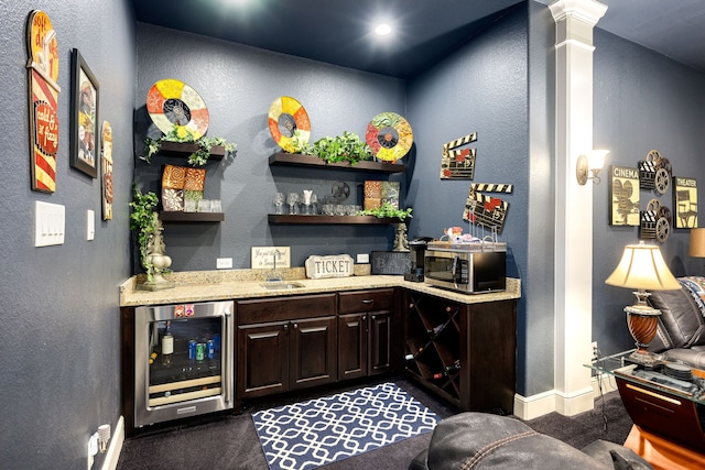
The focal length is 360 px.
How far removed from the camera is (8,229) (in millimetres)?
875

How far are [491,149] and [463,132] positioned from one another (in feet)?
1.28

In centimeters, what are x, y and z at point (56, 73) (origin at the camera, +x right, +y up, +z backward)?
(-99, 54, -120)

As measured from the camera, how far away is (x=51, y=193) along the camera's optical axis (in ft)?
3.79

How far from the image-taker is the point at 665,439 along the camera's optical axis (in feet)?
6.03

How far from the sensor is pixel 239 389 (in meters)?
2.63

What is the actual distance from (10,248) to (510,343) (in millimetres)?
2815

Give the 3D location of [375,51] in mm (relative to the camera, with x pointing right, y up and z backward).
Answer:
(213, 1735, -3369)

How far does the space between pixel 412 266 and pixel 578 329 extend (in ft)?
4.52

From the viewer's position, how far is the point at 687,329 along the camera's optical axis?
285 cm

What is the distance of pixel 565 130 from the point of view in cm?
270

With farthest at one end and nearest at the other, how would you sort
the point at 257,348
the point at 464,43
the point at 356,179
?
the point at 356,179 > the point at 464,43 > the point at 257,348

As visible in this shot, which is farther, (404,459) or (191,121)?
(191,121)

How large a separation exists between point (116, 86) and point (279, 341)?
2.03 metres

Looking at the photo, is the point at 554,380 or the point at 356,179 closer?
the point at 554,380

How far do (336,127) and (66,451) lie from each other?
10.5 feet

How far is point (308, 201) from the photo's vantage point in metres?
3.41

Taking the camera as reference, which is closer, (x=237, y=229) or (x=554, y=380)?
(x=554, y=380)

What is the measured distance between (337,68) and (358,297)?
236 cm

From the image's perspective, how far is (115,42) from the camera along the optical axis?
2.09 meters

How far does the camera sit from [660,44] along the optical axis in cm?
333

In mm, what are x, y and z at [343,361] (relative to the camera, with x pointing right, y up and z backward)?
(-78, -1060, -2988)

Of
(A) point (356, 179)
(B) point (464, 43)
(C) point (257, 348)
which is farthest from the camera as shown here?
(A) point (356, 179)
